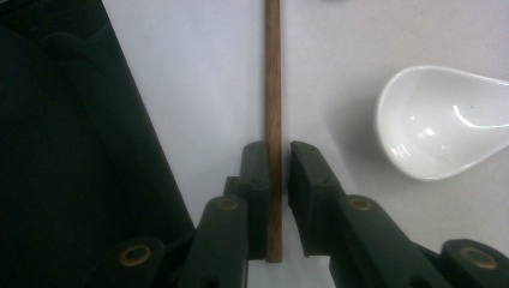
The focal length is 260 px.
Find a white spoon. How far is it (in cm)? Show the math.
Pixel: (442, 117)
Edge pixels: (442, 67), (442, 178)
Apparent size = 178 - 67 = 111 px
Real size ≈ 4.1 cm
Distance from the camera = focal length * real size / apparent size = 260 * 4.1 / 111 = 9.6 cm
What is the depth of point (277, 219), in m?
0.093
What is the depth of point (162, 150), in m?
0.115
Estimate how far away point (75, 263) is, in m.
0.125
